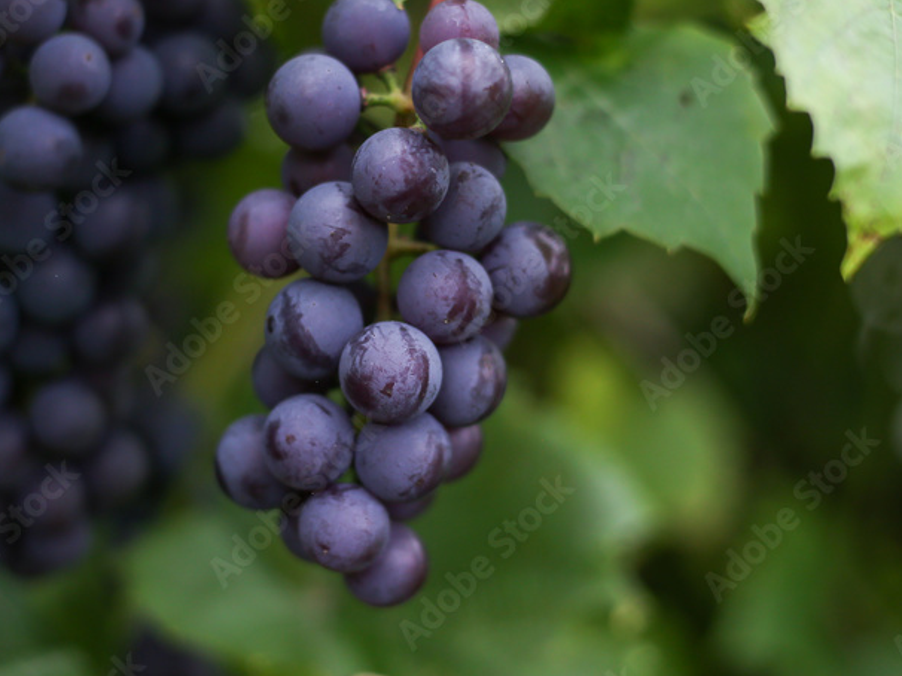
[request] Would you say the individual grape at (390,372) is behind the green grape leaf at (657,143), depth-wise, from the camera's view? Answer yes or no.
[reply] No.
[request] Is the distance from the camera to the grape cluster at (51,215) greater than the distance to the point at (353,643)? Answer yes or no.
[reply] No.
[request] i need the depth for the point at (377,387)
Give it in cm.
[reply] 20.5
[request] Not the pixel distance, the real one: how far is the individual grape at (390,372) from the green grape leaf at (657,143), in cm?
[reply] 7.7
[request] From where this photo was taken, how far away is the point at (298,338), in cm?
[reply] 21.5
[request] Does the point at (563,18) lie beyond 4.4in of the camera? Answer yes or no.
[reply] Yes.
